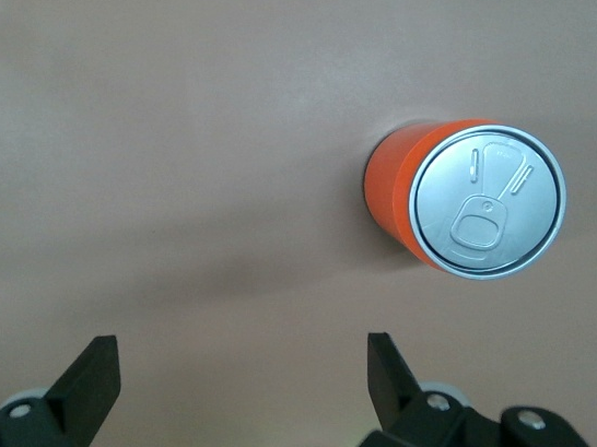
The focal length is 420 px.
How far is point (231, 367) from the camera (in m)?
0.689
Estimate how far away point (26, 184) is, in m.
0.661
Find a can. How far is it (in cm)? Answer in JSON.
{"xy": [467, 190], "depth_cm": 44.2}
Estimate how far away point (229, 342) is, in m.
0.684
